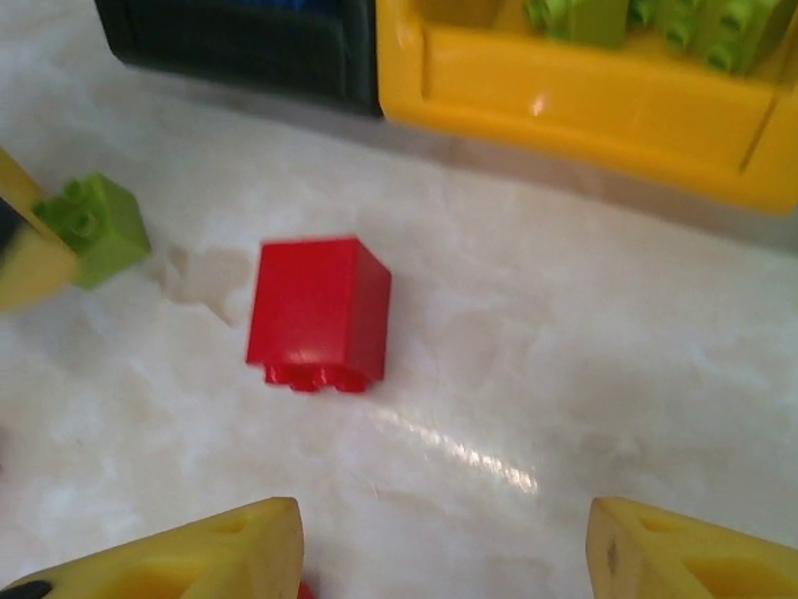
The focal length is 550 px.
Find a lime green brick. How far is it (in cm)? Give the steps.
Pixel: (97, 217)
Edge pixels: (71, 183), (122, 270)
Span in the image = sqrt((122 - 71)^2 + (270 - 183)^2) = 101 px
Actual span ≈ 3.7 cm
Distance = focal length * actual span / span in the image = 550 * 3.7 / 101 = 20.1 cm
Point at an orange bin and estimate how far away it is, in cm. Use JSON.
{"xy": [464, 66], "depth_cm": 15.1}
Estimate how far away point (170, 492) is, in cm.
18.6
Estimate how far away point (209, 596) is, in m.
0.061
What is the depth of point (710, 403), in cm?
15.3
